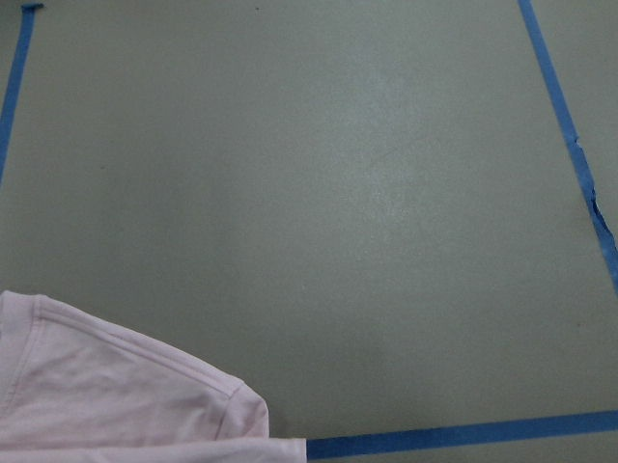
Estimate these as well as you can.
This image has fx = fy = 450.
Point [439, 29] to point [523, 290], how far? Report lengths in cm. 21 cm
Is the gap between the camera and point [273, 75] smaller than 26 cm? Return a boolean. false
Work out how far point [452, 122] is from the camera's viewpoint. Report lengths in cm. 32 cm
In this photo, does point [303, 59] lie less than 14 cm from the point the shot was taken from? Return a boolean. false
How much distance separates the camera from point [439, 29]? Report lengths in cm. 35 cm
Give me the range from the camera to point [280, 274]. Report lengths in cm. 28 cm
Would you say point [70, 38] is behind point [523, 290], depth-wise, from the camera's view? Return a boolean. true
